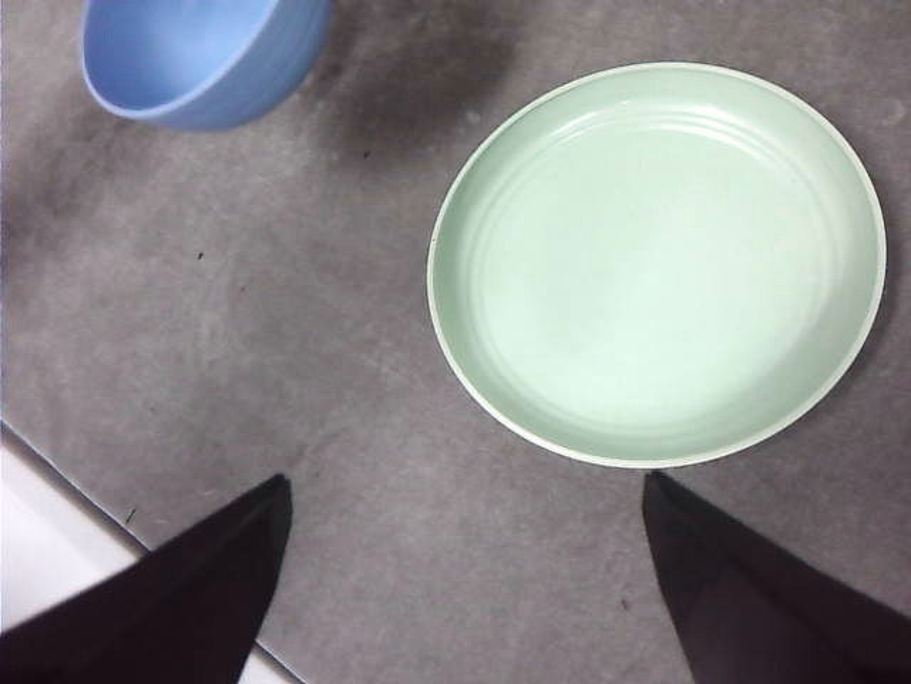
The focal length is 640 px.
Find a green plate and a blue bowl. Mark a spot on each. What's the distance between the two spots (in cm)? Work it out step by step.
Green plate: at (658, 260), depth ≈ 31.6 cm
Blue bowl: at (201, 59), depth ≈ 34.6 cm
Difference in the image plane ≈ 26.1 cm
Depth difference = 34.6 - 31.6 = 3.0 cm
Total distance = √(difference in the image plane² + depth difference²) = √(26.1² + 3.0²) = 26.3 cm
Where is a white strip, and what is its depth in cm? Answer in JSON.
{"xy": [57, 563], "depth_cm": 36.0}
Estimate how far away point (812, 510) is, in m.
0.264
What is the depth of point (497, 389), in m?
0.307
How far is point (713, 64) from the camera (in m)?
0.345
